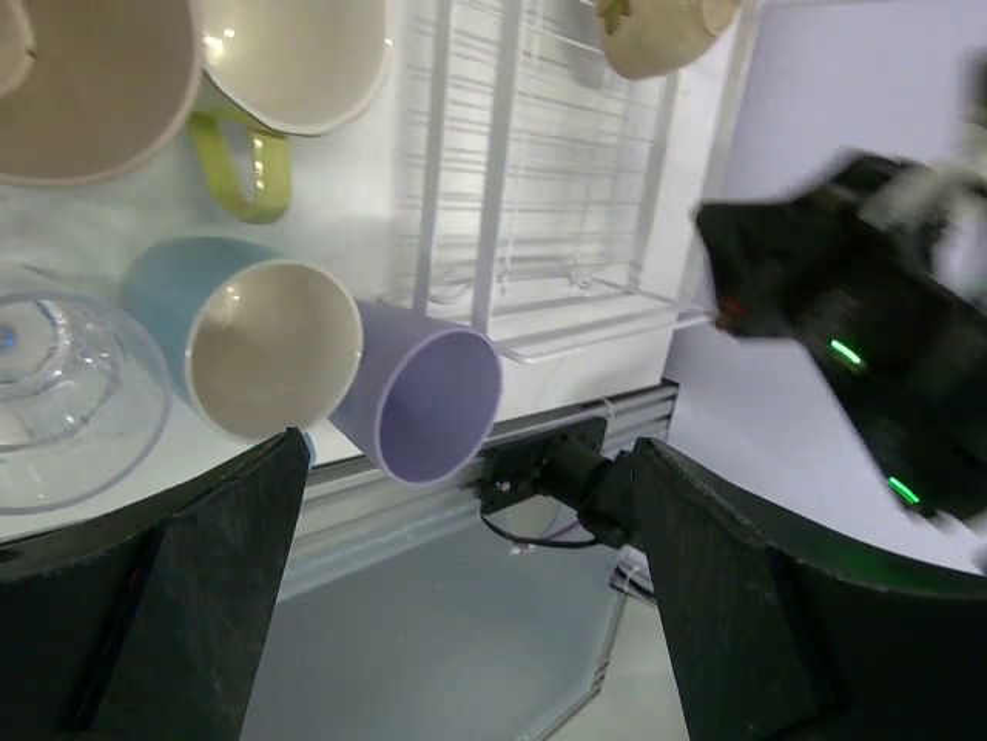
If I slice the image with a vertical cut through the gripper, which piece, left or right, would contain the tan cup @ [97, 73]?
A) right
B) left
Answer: B
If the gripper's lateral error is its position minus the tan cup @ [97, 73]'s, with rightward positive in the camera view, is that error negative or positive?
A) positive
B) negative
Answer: A
